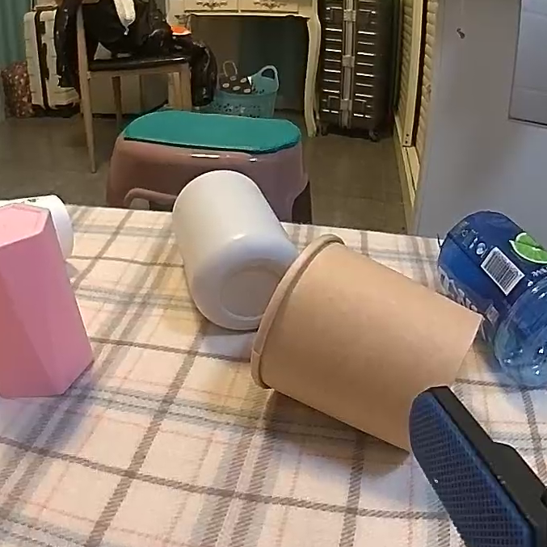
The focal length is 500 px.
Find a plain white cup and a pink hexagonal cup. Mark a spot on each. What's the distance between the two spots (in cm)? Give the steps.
Plain white cup: pixel (233, 249), depth ≈ 28.3 cm
Pink hexagonal cup: pixel (26, 303), depth ≈ 23.8 cm
Offset across the image ≈ 11.0 cm
Depth offset = 28.3 - 23.8 = 4.5 cm
Total distance = √(offset across the image² + depth offset²) = √(11.0² + 4.5²) = 11.9 cm
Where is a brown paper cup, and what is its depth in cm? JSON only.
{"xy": [358, 340], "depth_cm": 20.2}
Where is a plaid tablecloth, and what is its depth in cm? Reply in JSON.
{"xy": [172, 507], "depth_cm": 20.0}
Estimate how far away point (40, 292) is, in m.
0.24
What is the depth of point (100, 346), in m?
0.30
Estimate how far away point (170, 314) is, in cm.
32.8
